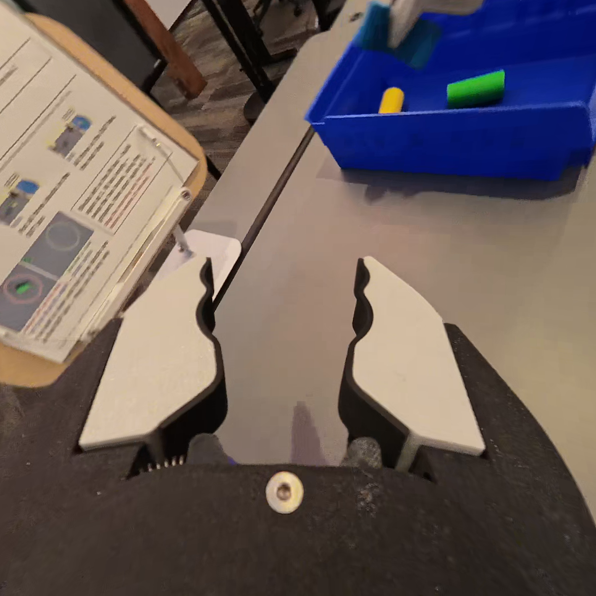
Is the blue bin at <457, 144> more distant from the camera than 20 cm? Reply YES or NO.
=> YES
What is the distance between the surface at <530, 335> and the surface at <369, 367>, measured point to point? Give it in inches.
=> 10.9
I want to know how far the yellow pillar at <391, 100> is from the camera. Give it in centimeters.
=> 43.9
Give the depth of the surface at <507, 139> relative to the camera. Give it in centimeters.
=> 29.5
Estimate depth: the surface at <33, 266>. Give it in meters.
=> 0.303
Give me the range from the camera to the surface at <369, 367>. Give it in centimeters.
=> 7.9
